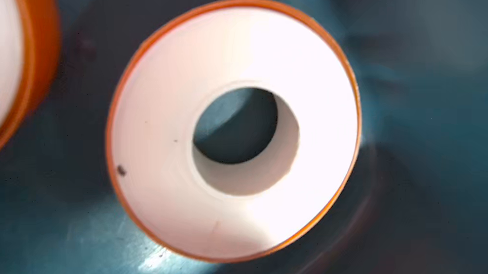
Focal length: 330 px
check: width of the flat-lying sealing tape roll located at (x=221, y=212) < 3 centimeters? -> no
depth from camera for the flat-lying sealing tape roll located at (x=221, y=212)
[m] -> 0.09 meters
